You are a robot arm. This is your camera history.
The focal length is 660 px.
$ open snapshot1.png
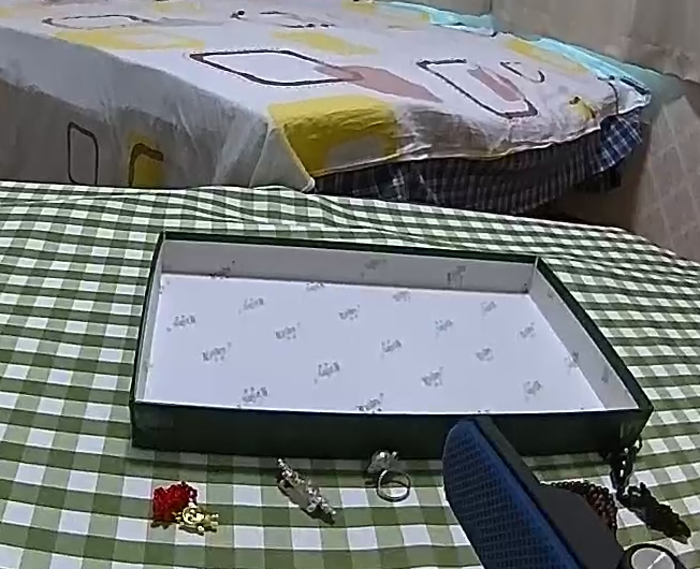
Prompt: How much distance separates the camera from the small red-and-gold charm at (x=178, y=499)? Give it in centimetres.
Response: 31.0 centimetres

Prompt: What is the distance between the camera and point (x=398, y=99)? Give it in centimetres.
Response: 90.9 centimetres

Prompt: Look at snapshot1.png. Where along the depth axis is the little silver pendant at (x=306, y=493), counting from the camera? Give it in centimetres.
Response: 33.5 centimetres

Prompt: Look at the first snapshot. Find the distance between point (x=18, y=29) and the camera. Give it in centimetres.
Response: 111.0 centimetres

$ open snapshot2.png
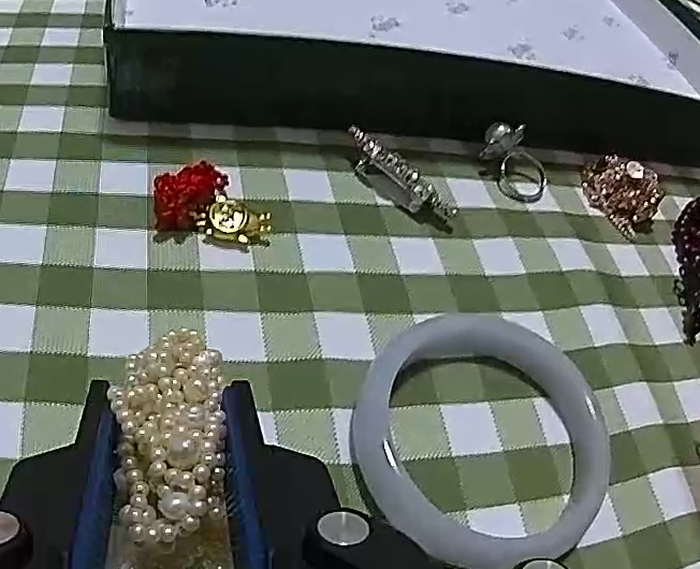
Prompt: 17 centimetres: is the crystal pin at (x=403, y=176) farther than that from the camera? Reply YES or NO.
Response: YES

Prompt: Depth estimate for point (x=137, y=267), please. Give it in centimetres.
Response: 16.9 centimetres

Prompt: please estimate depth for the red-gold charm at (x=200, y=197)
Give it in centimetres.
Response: 18.3 centimetres

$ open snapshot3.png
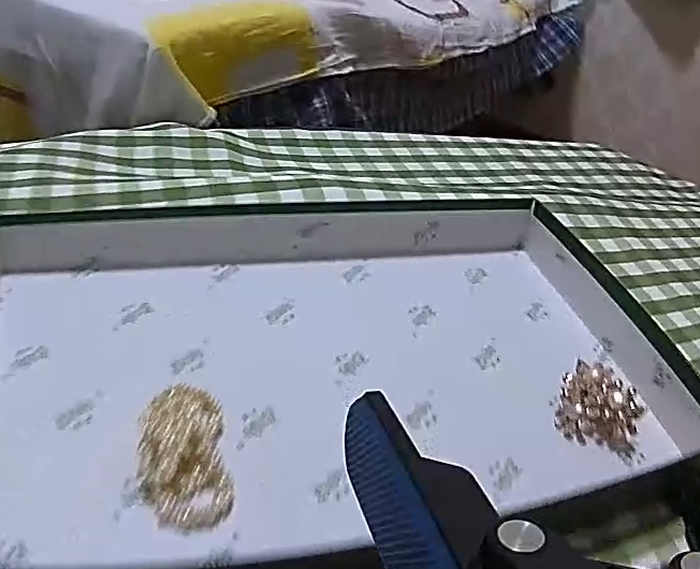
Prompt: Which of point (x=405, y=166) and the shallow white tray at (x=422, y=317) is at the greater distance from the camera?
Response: point (x=405, y=166)

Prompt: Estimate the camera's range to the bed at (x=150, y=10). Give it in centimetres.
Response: 57.5 centimetres

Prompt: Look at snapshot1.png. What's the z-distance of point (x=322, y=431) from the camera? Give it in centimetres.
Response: 35.5 centimetres

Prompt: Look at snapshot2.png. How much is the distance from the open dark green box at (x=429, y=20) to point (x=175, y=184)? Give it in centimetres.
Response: 18.6 centimetres

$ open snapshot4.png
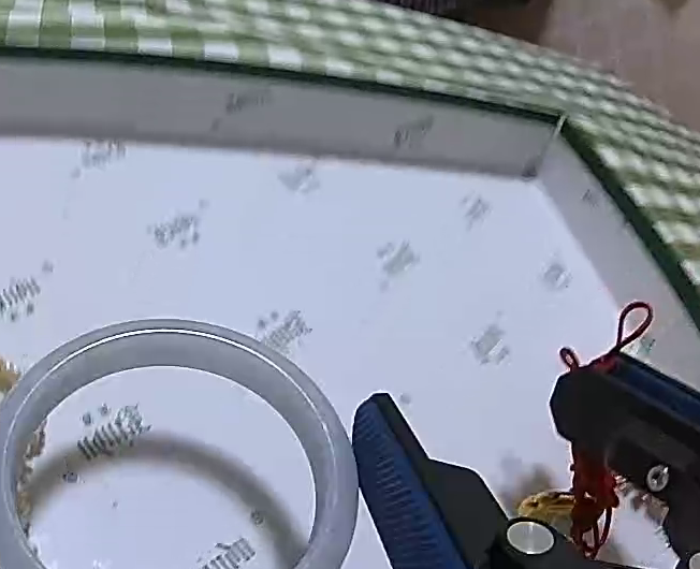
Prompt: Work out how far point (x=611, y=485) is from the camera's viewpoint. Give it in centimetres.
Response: 15.1 centimetres

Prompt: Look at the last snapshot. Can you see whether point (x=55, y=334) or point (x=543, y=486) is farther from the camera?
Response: point (x=543, y=486)

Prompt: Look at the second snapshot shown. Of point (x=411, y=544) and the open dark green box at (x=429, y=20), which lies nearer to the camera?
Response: point (x=411, y=544)

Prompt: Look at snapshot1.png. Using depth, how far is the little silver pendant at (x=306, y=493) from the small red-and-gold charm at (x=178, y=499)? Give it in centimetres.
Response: 6.7 centimetres

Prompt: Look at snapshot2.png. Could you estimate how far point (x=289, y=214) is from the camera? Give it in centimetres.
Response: 19.8 centimetres

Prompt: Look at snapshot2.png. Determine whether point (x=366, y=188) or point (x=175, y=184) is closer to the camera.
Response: point (x=175, y=184)

